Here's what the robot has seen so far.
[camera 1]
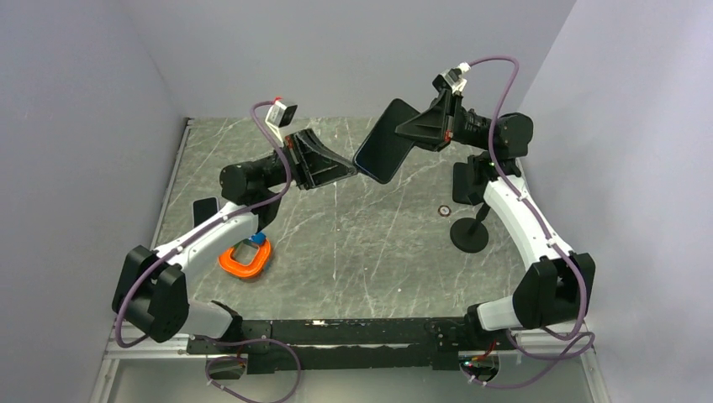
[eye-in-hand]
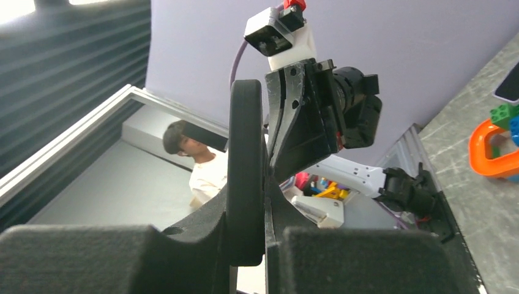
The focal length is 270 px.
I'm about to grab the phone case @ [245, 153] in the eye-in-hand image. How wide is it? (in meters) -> 0.014 metres
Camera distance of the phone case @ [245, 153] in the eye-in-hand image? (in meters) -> 0.100 metres
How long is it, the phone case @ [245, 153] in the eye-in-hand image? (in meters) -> 0.070 metres
